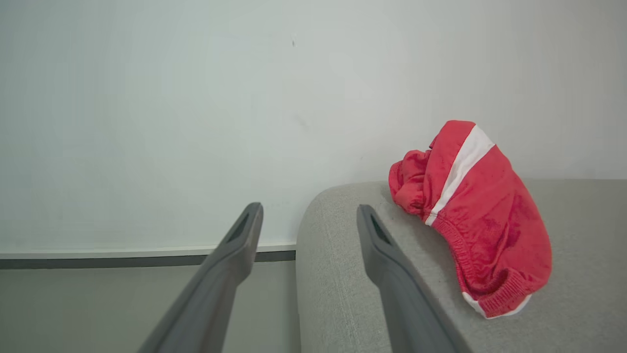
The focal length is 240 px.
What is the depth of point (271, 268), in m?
0.726
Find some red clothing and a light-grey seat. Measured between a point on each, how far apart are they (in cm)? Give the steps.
Red clothing: pixel (472, 215), depth ≈ 26.5 cm
Light-grey seat: pixel (564, 304), depth ≈ 22.1 cm
Gap across the image ≈ 11.2 cm
Depth gap = 26.5 − 22.1 = 4.4 cm
Straight-line distance = √(gap across the image² + depth gap²) = √(11.2² + 4.4²) = 12.0 cm
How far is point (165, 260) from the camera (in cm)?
70.5
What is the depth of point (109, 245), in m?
0.663
